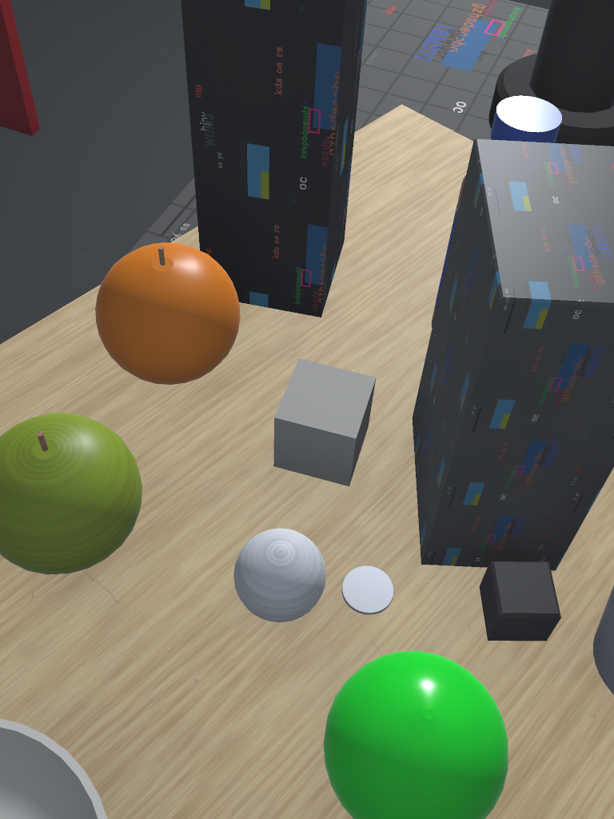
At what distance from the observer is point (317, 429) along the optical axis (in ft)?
1.276

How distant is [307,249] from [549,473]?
0.628 ft

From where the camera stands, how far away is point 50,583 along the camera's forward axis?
1.238 feet

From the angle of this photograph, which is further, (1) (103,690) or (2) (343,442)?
(2) (343,442)

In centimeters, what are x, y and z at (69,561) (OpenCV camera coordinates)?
(-9.9, 6.3, 34.8)

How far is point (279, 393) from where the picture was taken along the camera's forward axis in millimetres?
453

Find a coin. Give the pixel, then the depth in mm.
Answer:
(368, 589), 379 mm

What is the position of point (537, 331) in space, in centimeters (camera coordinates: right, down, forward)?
(7.4, -2.5, 27.0)

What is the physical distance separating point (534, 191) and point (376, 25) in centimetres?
49.5

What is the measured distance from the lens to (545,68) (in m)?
0.574

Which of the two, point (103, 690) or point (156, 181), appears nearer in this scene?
point (103, 690)

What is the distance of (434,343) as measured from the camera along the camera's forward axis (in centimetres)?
38.3

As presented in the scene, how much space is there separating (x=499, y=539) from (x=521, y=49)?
19.58 inches

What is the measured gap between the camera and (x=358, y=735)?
0.284m

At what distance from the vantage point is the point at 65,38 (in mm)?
2159

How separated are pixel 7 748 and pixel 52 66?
6.801ft

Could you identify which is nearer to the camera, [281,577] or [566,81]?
[281,577]

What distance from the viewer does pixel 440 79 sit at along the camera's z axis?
2.188 feet
